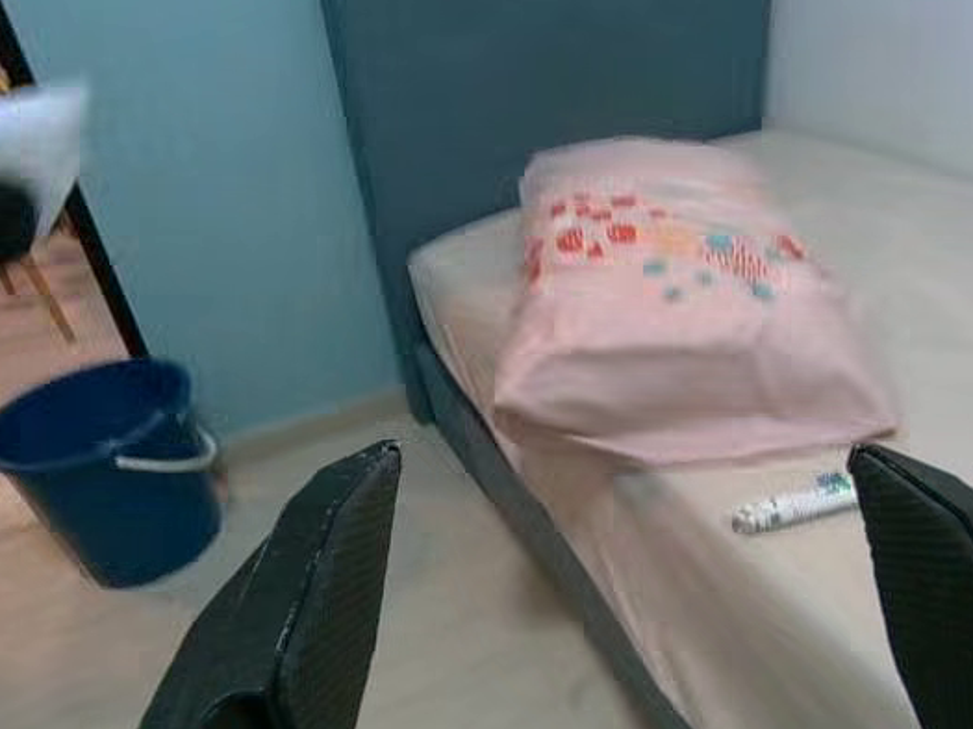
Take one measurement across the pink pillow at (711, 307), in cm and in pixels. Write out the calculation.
Real span ≈ 32.9 cm
Opposite edges: (525, 289), (853, 322)
Apparent span = √((853 − 525)² + (322 − 289)²) = 330 px
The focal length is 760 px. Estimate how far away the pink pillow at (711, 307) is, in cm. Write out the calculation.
Distance from the camera = focal length × real span / apparent span = 760 × 32.9 / 330 = 75.8 cm
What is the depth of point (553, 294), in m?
0.764
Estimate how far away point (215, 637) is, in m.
0.071
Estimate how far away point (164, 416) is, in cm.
111.4
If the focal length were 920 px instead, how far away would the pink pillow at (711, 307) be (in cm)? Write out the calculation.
Distance from the camera = focal length × real span / apparent span = 920 × 32.9 / 330 = 91.7 cm
